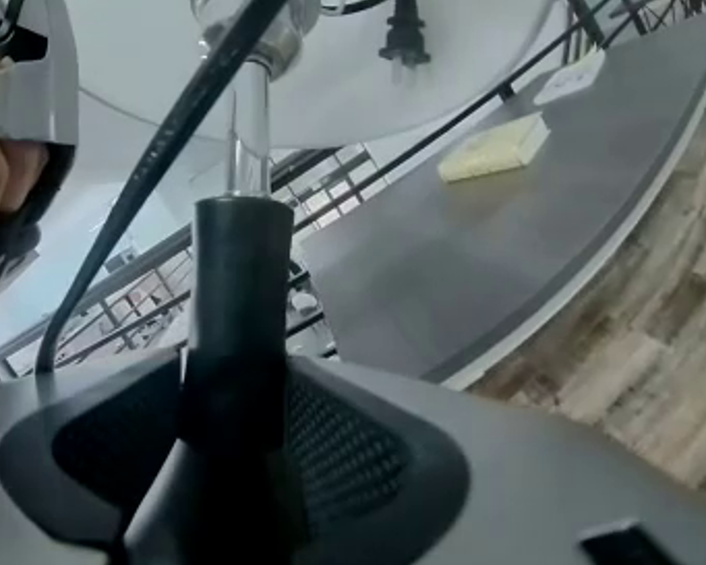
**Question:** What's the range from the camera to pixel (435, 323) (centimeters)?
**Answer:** 41.5

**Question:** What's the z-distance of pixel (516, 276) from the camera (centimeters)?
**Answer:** 39.8

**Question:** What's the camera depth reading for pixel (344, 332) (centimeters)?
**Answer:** 50.8

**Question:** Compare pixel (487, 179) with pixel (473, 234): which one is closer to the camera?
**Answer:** pixel (473, 234)

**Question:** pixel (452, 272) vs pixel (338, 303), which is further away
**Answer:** pixel (338, 303)

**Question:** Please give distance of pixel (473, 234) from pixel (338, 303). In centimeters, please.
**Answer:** 25.9

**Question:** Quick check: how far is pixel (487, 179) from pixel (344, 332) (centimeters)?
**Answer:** 45.4

